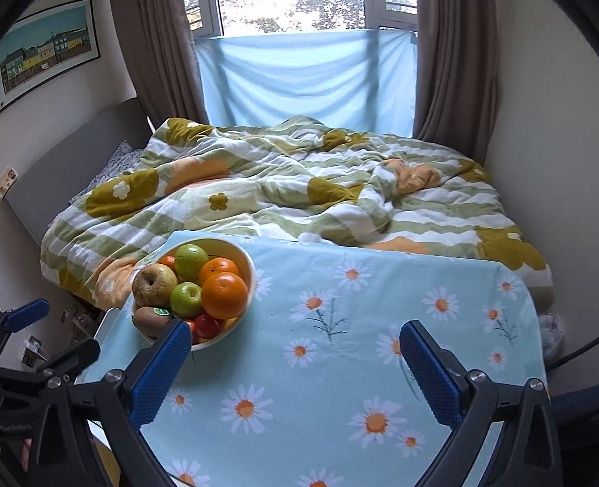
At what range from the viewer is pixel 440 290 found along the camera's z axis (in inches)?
13.16

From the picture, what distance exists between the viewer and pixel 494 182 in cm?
96.6

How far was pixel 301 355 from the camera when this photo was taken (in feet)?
0.946

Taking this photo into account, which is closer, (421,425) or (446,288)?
(421,425)

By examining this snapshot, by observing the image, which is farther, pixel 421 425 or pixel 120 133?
pixel 120 133

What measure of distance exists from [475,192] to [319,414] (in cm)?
92.8

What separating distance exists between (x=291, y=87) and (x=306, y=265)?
1.323 meters

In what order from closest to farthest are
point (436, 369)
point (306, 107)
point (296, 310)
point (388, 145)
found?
point (436, 369) → point (296, 310) → point (388, 145) → point (306, 107)

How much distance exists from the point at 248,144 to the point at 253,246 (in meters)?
0.656

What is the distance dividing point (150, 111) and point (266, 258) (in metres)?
1.544

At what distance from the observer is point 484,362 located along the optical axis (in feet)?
0.794

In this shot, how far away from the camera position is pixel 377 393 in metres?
0.244

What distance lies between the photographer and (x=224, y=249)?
38.9 cm

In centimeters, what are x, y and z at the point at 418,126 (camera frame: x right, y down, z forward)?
(68.8, -68.1, 120.4)

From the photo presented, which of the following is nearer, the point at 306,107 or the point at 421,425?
the point at 421,425

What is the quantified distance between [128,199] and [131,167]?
365 millimetres

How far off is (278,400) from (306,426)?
0.151 feet

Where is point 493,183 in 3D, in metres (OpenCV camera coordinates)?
(1.016, -0.325, 0.978)

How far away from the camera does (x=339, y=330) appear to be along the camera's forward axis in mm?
308

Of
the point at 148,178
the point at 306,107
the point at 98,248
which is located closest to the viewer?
the point at 98,248

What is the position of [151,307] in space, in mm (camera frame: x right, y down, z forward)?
(-202, 86, 289)

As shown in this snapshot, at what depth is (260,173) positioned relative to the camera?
914mm

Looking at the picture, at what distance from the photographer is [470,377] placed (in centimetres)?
6.1
